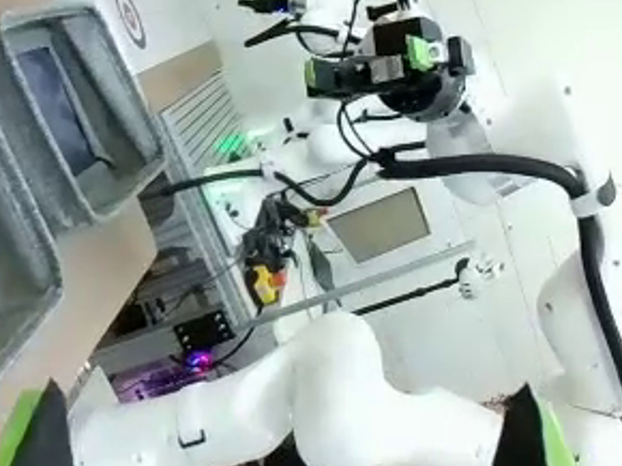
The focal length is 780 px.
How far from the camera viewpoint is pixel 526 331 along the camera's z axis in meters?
3.73

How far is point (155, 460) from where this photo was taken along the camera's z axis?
35.09 inches

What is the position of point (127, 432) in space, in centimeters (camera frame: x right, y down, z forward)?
(-22.0, 24.4, 91.3)

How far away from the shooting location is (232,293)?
202.3 cm

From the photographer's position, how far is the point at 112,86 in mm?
918

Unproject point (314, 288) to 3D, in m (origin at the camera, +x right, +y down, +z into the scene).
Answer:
(0.013, 0.193, 2.705)

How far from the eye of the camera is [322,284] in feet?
9.90

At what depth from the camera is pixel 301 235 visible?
2.83 m

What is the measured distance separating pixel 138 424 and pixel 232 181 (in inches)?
47.83

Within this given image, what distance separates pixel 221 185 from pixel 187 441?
1.23 metres

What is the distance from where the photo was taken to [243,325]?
2.04 m

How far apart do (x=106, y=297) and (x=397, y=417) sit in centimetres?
34.9

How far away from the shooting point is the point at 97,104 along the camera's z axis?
921 mm

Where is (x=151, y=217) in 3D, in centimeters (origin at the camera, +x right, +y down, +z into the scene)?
(-40.9, -3.8, 197.9)

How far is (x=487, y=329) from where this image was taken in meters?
3.73

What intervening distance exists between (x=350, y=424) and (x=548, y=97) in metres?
0.40

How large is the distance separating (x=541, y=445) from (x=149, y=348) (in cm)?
201.7
